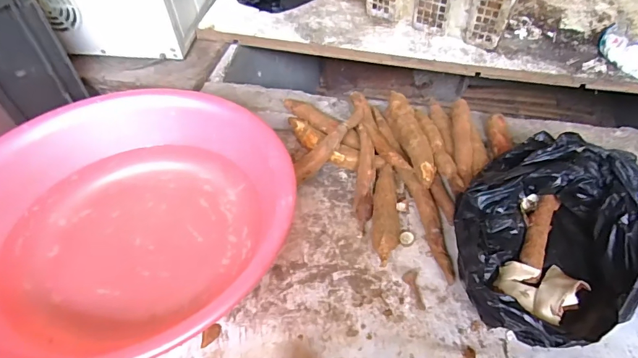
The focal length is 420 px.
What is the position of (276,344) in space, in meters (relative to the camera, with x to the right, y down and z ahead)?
(-0.049, 0.200, 0.515)

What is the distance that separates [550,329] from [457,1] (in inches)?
25.13

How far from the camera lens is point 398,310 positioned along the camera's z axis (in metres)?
0.536

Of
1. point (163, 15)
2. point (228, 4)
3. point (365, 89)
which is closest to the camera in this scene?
point (163, 15)

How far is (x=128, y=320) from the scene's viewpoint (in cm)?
53.5

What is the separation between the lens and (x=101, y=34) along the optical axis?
83.7 cm

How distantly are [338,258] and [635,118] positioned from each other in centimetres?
138.3

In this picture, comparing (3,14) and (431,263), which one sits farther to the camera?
(3,14)

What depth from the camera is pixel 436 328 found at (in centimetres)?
51.7

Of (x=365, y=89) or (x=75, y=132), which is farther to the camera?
(x=365, y=89)

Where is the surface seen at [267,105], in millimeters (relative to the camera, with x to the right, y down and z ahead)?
(-94, -138, 801)

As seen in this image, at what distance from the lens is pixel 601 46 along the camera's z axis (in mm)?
811

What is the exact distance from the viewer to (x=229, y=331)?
1.740 feet

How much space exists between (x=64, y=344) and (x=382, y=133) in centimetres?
51.5

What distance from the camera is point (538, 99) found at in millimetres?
1582

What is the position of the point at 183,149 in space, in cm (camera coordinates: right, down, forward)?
(-21.1, -4.6, 69.0)

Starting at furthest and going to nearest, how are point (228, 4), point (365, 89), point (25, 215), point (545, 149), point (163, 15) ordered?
1. point (365, 89)
2. point (228, 4)
3. point (163, 15)
4. point (25, 215)
5. point (545, 149)

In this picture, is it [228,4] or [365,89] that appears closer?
[228,4]

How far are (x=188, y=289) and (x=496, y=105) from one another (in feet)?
4.829

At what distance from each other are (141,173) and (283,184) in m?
0.258

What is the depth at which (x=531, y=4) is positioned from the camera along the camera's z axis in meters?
0.967

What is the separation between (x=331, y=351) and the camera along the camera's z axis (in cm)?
50.4

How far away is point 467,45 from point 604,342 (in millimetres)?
612
